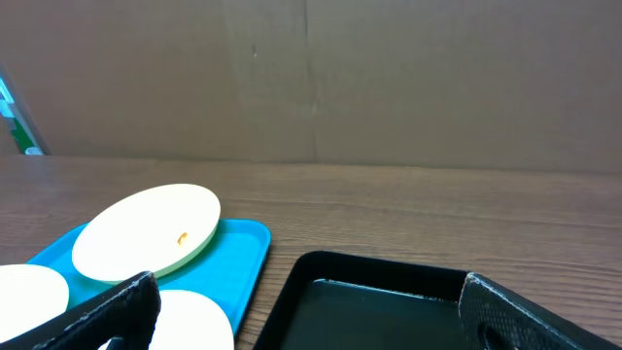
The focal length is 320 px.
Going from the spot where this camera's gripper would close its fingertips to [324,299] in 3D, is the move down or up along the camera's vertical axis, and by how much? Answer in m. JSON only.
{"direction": "down", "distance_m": 0.094}

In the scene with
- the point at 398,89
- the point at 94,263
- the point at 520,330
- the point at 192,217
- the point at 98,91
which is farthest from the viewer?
the point at 98,91

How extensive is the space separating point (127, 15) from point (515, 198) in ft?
2.525

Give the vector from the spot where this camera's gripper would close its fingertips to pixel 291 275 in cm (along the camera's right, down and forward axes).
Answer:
(-1.7, 6.6, 21.8)

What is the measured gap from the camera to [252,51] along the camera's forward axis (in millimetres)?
585

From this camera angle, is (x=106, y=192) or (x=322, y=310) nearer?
(x=322, y=310)

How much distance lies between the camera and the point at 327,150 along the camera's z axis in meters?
0.647

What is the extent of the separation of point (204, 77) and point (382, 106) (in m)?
0.356

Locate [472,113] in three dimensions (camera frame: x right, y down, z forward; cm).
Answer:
(28.7, -10.6, 54.7)

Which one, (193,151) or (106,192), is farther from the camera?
(193,151)

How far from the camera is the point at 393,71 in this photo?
547 mm

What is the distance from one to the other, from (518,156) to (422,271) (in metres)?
0.386

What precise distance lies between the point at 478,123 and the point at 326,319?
0.442 meters

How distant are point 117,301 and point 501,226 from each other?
47.0 centimetres

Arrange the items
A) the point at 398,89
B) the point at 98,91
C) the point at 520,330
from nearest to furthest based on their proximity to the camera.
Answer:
the point at 520,330 < the point at 398,89 < the point at 98,91

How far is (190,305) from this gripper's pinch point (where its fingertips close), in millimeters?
252

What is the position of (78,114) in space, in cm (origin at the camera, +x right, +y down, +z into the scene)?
(-56.2, -14.6, 76.4)

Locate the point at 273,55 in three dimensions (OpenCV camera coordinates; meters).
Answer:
(-0.064, -0.218, 0.581)

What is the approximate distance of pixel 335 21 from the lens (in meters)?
0.532

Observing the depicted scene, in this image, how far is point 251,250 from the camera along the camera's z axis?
40.9 centimetres

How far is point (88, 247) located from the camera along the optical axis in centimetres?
39.8

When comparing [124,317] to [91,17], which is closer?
[124,317]

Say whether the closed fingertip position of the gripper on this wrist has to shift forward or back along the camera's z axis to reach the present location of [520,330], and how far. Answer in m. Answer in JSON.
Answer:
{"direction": "back", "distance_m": 0.026}

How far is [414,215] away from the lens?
18.31 inches

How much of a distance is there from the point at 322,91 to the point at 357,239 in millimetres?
299

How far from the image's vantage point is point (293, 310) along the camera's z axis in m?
0.309

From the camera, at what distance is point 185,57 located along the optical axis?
62.3 centimetres
